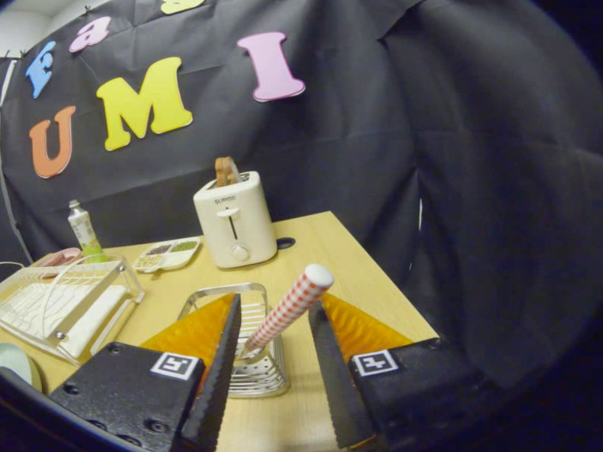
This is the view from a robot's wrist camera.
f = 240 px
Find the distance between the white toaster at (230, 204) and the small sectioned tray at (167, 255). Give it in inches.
9.6in
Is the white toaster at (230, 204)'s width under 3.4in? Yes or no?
no
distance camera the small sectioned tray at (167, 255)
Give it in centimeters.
48.7cm
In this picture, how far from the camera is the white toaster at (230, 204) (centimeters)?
37.4cm
